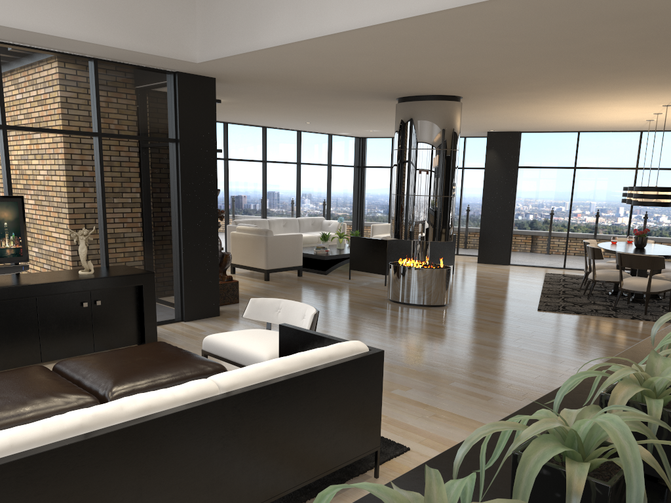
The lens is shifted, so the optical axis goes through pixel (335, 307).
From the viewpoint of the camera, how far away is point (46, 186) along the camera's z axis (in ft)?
17.9

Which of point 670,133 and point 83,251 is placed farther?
point 670,133

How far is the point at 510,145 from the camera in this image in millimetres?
11797

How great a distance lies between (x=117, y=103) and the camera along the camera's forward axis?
19.1 feet

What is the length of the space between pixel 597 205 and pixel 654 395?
1154cm

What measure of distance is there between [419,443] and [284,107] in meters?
6.67

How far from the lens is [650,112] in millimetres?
8458

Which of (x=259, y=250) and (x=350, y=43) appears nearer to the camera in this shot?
(x=350, y=43)

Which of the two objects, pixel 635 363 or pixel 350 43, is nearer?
pixel 635 363

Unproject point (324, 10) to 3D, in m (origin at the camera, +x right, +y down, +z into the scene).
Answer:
(-0.08, -2.28, 4.45)

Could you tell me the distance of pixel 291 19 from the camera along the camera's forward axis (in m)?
4.71

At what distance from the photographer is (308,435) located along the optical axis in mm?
2775

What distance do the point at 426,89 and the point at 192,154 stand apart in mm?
2853

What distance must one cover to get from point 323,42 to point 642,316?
5.50 m

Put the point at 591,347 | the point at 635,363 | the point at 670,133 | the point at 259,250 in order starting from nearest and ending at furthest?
the point at 635,363 → the point at 591,347 → the point at 259,250 → the point at 670,133

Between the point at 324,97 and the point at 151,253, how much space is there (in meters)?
3.20

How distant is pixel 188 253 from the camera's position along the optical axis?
21.6ft

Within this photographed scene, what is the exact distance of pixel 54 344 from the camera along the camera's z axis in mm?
5064

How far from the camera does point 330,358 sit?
9.43 feet

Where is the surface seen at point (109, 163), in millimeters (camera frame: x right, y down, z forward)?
(-2294, -1455, 5862)

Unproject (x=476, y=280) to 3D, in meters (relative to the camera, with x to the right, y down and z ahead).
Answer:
(2.47, -0.46, 10.19)

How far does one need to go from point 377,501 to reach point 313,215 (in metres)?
12.8

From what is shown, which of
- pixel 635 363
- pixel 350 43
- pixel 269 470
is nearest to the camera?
pixel 635 363
